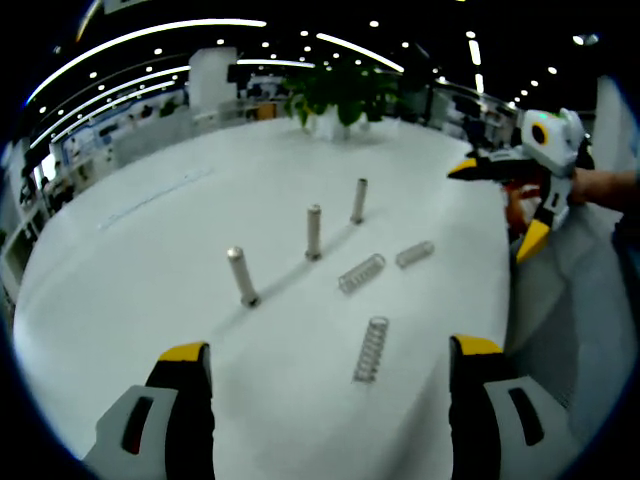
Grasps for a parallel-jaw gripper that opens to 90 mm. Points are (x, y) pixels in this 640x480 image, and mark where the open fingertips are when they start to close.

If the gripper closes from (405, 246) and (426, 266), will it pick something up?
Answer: Yes

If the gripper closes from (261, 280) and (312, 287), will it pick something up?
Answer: No

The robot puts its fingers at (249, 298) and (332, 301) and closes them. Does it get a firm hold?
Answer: No

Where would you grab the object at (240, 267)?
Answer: [[210, 280], [281, 280]]

